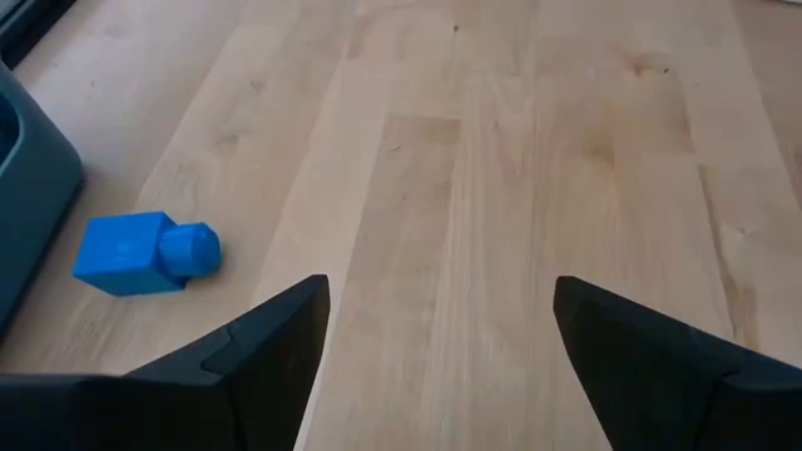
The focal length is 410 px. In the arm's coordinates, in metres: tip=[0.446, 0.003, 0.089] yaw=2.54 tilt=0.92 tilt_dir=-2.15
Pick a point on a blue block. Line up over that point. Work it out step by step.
Blue block: at (144, 251)
Where the gripper would land: (433, 377)
Gap right in the picture ~ -0.136 m
Gap up in the picture ~ 0.052 m
Picture right, in the arm's axes = (cos(yaw), sin(yaw)) = (cos(2.54), sin(2.54)) = (-0.824, 0.566)
Picture up, in the arm's axes = (-sin(yaw), cos(yaw)) = (-0.566, -0.824)
Move = gap right * picture right + gap up * picture up = -0.136 * (-0.824, 0.566) + 0.052 * (-0.566, -0.824) = (0.083, -0.120) m
Target = tip + move = (0.446, 0.003) + (0.083, -0.120) = (0.529, -0.117) m
Distance to move = sqrt(0.083**2 + (-0.120)**2) = 0.146 m
Lined up already (within 0.02 m)? 0.146 >= 0.02, so no
